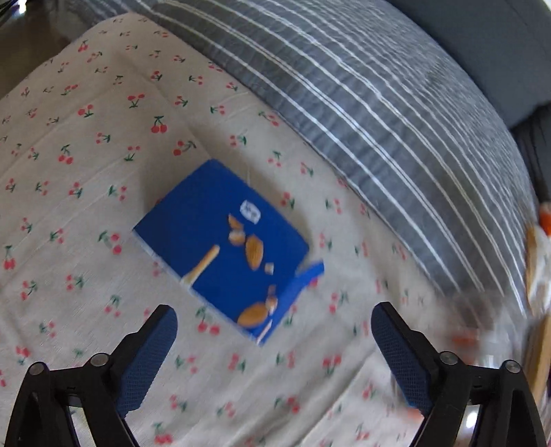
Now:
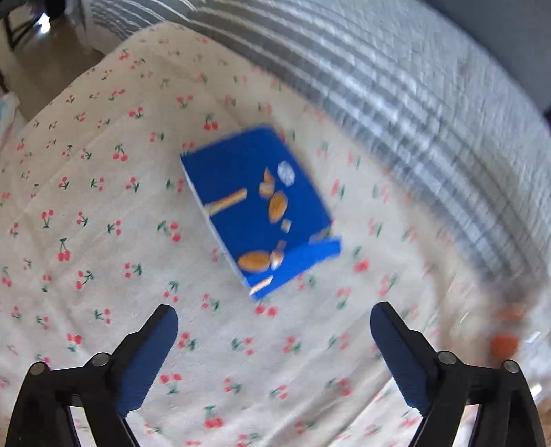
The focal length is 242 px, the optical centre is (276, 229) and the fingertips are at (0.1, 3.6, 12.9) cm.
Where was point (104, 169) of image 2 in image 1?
[49, 171]
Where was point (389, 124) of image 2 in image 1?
[348, 132]
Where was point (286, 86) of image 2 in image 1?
[243, 87]
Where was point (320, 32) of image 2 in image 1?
[287, 34]
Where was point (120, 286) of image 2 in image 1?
[63, 298]
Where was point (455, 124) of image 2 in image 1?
[420, 135]
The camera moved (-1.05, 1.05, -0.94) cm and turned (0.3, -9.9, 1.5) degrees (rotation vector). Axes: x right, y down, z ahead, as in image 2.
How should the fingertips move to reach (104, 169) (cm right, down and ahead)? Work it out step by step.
Same point in image 1: (49, 171)
Lens distortion: too large to triangulate
Depth ~ 15.8 cm
Right of the camera ~ -14.1 cm
Down from the camera ~ -5.0 cm
Offset = (right, down, depth) - fingertips = (-14.1, -5.0, 15.8) - (0.1, 3.6, 12.9) = (-14.2, -8.6, 2.9) cm
Between the fingers? no
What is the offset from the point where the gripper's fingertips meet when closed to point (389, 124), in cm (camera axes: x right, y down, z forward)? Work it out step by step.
Same point in image 1: (348, 132)
Lens distortion: too large to triangulate
Depth ~ 19.7 cm
Right of the camera ~ 10.7 cm
Down from the camera ~ -10.0 cm
Offset = (right, down, depth) - fingertips = (10.7, -10.0, 19.7) - (0.1, 3.6, 12.9) = (10.6, -13.6, 6.8) cm
Between the fingers? no
